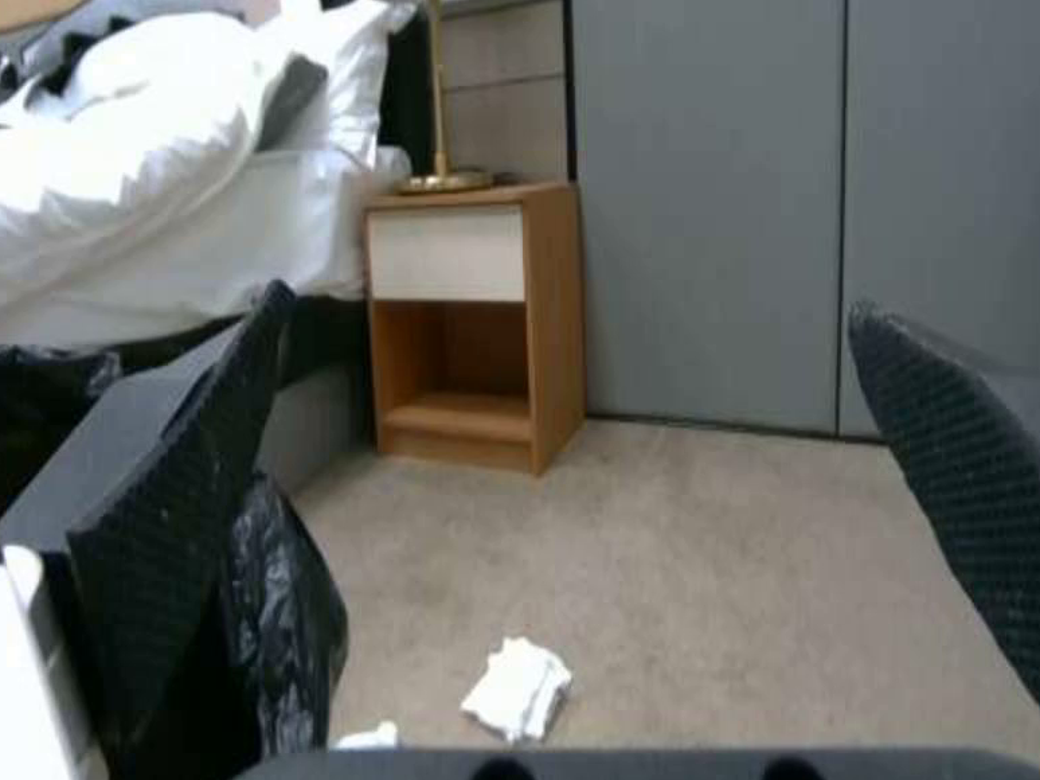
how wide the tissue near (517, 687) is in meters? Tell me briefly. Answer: 0.098 m, roughly.
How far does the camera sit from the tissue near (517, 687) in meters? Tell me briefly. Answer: Around 0.748 m.
